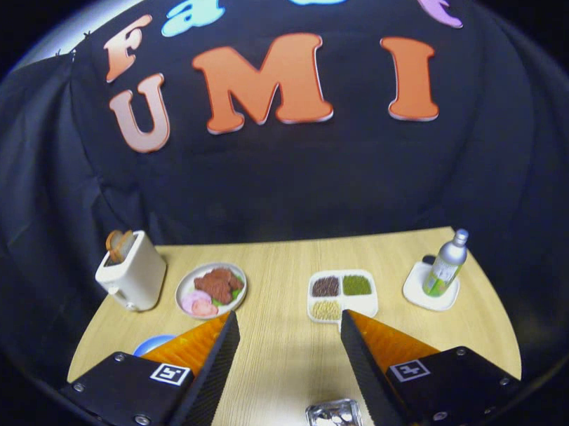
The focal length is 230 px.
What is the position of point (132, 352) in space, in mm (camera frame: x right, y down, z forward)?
(-390, 396, 374)

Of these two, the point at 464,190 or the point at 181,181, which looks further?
the point at 181,181

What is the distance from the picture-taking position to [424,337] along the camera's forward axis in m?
0.322

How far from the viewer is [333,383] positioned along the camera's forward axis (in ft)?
0.942

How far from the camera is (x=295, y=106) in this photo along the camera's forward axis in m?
0.548

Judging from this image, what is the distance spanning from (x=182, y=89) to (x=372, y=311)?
0.848 metres

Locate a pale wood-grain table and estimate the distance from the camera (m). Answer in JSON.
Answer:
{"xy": [283, 368], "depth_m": 0.339}

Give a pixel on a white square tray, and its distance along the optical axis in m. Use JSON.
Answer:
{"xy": [343, 295], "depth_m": 0.470}

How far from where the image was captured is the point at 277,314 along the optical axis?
0.465 meters

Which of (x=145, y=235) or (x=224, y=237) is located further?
(x=224, y=237)

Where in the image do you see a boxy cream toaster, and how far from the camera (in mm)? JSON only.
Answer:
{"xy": [132, 274], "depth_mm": 470}

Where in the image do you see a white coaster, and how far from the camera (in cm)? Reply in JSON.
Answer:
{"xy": [420, 296], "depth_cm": 41.7}

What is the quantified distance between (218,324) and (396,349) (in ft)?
0.334

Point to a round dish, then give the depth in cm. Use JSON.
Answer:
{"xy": [212, 290], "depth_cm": 54.2}

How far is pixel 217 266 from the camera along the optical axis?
635 millimetres

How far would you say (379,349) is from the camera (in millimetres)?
84

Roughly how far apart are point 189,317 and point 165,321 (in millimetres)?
77

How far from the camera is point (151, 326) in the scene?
46.0 centimetres

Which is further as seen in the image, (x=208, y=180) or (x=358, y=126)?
(x=208, y=180)

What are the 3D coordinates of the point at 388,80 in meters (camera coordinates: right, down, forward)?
(0.259, -0.390, 0.447)

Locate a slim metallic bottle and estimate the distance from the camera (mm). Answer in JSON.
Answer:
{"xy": [447, 262], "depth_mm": 337}

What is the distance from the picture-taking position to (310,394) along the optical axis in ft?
0.904

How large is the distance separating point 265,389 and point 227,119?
2.493 ft
